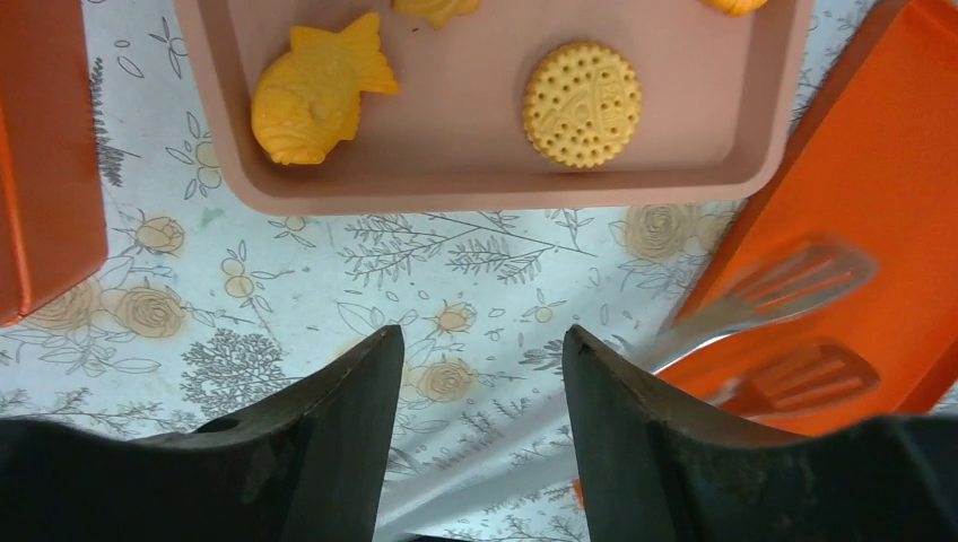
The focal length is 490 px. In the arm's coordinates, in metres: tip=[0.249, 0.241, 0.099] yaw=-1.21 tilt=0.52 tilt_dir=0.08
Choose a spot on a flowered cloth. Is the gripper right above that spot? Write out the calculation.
Flowered cloth: pixel (340, 283)
Going straight down, the gripper lands at: (451, 242)
Offset right in the image ≈ -0.054 m
Offset up in the image ≈ -0.017 m
Image right, in the arm's axes = (cos(yaw), sin(yaw)) = (cos(-1.21), sin(-1.21)) = (0.353, -0.936)
Image up, in the arm's axes = (-sin(yaw), cos(yaw)) = (0.936, 0.353)
Move = offset right × image right + offset up × image up = -0.054 × (0.353, -0.936) + (-0.017) × (0.936, 0.353) = (-0.035, 0.045) m
Goal = tip + move = (0.249, 0.241) + (-0.035, 0.045) = (0.214, 0.286) m
Distance to move = √((-0.035)² + 0.045²) = 0.057 m
Lined up (within 0.02 m)? 0.057 ≥ 0.02, so no
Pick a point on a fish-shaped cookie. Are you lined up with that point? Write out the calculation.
Fish-shaped cookie: pixel (316, 92)
Going straight down, the gripper lands at: (451, 242)
Offset right in the image ≈ -0.049 m
Offset up in the image ≈ 0.070 m
Image right, in the arm's axes = (cos(yaw), sin(yaw)) = (cos(-1.21), sin(-1.21)) = (0.353, -0.936)
Image up, in the arm's axes = (-sin(yaw), cos(yaw)) = (0.936, 0.353)
Move = offset right × image right + offset up × image up = -0.049 × (0.353, -0.936) + 0.070 × (0.936, 0.353) = (0.048, 0.071) m
Goal = tip + move = (0.249, 0.241) + (0.048, 0.071) = (0.297, 0.312) m
Distance to move = √(0.048² + 0.071²) = 0.086 m
Lined up (within 0.02 m)? 0.086 ≥ 0.02, so no
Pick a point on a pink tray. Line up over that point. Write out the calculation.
Pink tray: pixel (452, 125)
Going straight down, the gripper lands at: (451, 242)
Offset right in the image ≈ 0.000 m
Offset up in the image ≈ 0.057 m
Image right, in the arm's axes = (cos(yaw), sin(yaw)) = (cos(-1.21), sin(-1.21)) = (0.353, -0.936)
Image up, in the arm's axes = (-sin(yaw), cos(yaw)) = (0.936, 0.353)
Move = offset right × image right + offset up × image up = 0.000 × (0.353, -0.936) + 0.057 × (0.936, 0.353) = (0.053, 0.020) m
Goal = tip + move = (0.249, 0.241) + (0.053, 0.020) = (0.302, 0.261) m
Distance to move = √(0.053² + 0.020²) = 0.057 m
Lined up before moving (within 0.02 m)? 0.057 ≥ 0.02, so no
